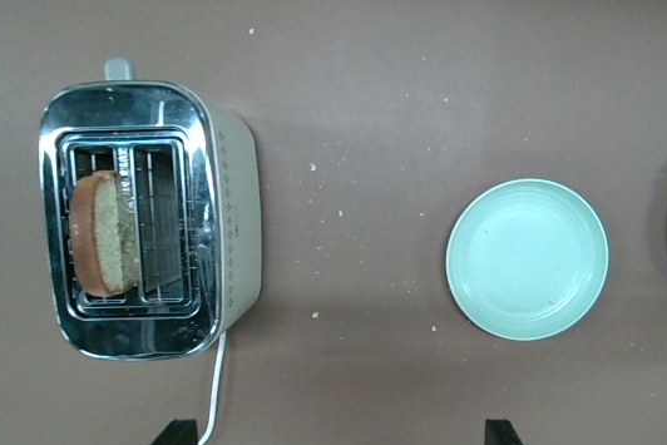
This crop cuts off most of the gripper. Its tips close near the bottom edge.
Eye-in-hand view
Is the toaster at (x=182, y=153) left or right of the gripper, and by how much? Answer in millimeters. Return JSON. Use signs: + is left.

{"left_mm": 155}

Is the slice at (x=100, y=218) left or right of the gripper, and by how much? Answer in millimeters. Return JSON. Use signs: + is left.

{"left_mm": 209}

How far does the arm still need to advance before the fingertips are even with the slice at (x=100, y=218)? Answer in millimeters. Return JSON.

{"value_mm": 230}

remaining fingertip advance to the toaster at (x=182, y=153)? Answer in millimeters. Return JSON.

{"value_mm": 263}

